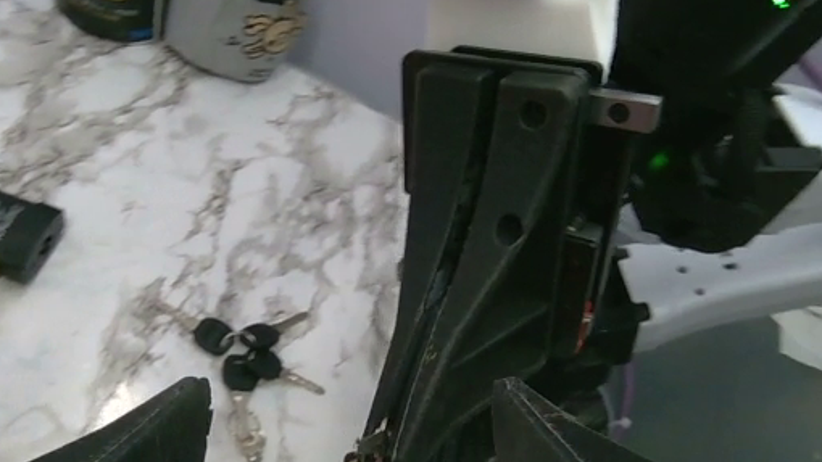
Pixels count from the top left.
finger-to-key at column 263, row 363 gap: 12.1 inches
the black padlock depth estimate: 16.0 inches
